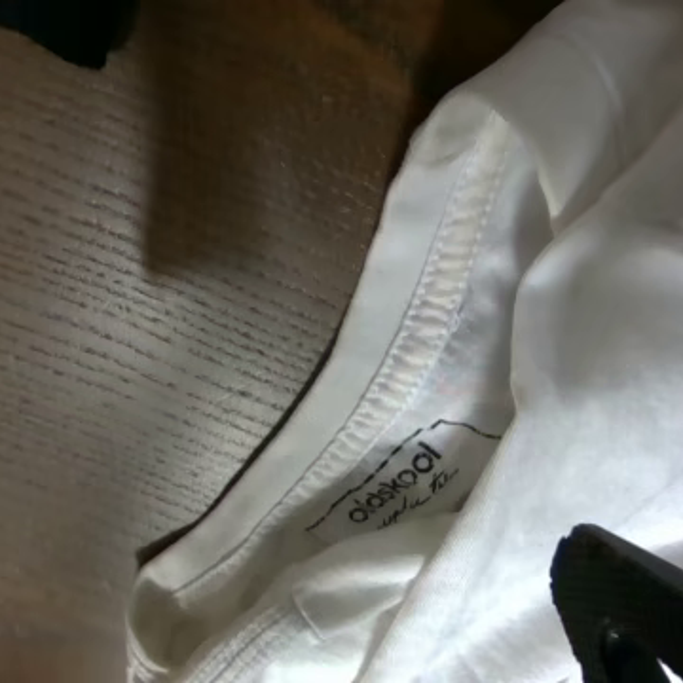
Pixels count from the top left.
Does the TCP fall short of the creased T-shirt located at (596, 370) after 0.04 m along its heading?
No
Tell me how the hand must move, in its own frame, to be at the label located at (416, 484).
It's 0.038 m right, 0.027 m down and 0.052 m forward.
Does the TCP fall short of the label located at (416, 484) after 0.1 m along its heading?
No
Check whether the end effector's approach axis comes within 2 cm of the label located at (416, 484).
No
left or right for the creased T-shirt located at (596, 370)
Confirmed: right.
